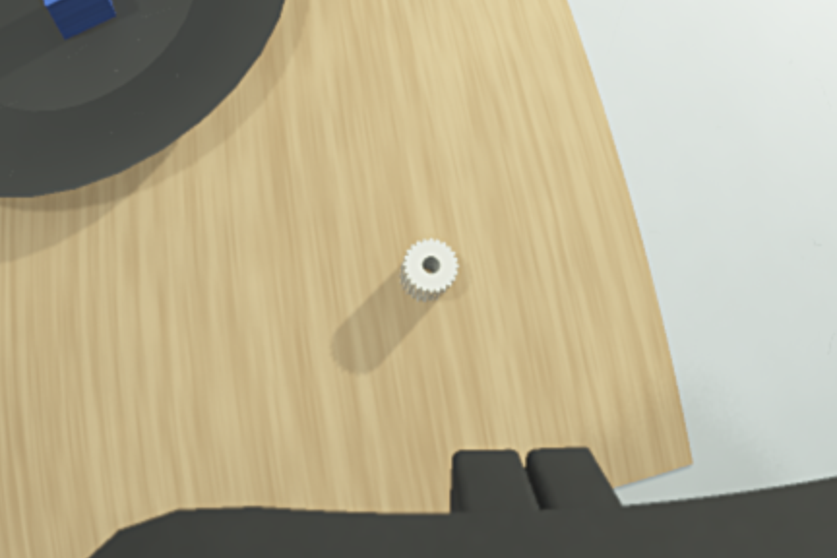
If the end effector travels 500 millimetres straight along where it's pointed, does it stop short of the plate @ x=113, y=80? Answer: no
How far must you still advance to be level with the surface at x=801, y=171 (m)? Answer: about 0.254 metres
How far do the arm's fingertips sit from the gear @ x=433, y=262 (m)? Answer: about 0.191 metres
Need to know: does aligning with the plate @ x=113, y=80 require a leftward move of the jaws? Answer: yes
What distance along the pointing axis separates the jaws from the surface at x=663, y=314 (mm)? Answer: about 206 millimetres
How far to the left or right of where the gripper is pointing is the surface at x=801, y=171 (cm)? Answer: 21.9 centimetres to the right
